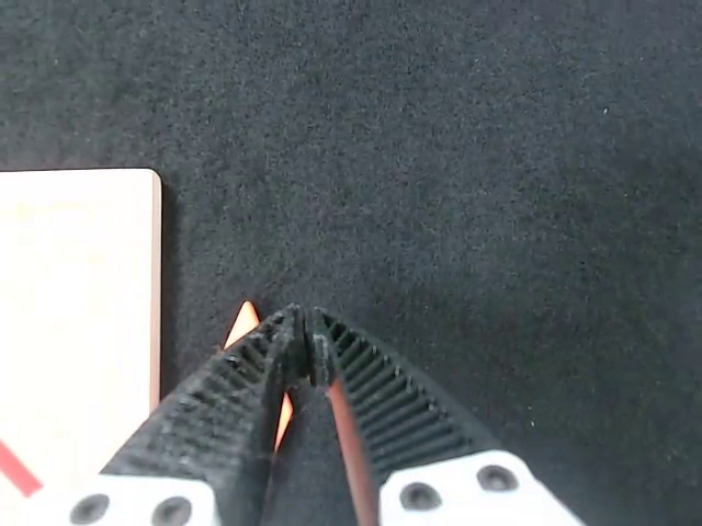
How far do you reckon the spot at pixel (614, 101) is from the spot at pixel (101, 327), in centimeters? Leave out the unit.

18.5

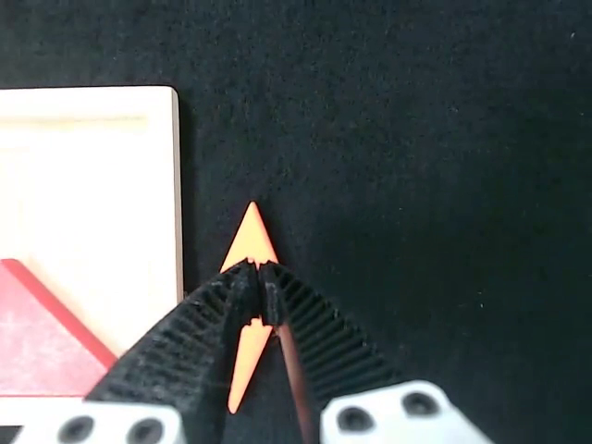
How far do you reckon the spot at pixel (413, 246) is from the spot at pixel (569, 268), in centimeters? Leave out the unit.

5.9

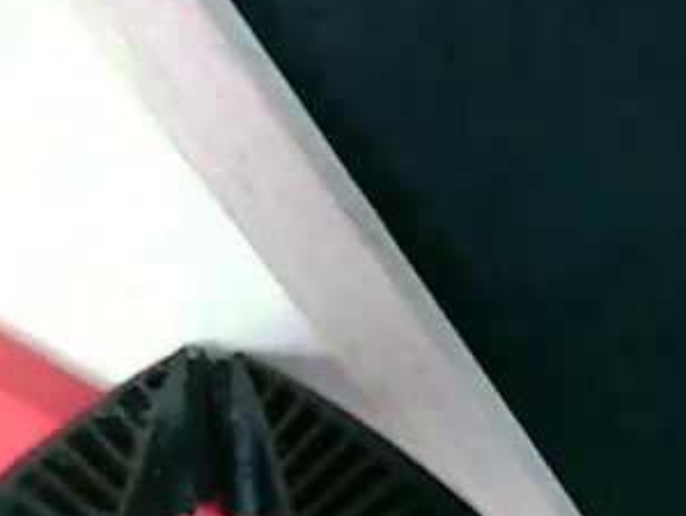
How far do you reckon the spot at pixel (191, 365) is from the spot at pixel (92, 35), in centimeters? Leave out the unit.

4.1

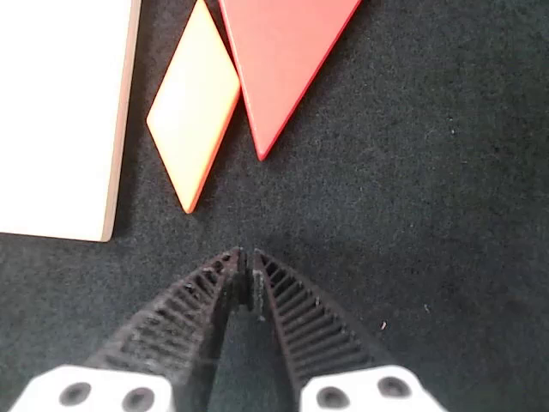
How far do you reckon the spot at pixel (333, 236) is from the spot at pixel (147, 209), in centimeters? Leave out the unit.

6.5

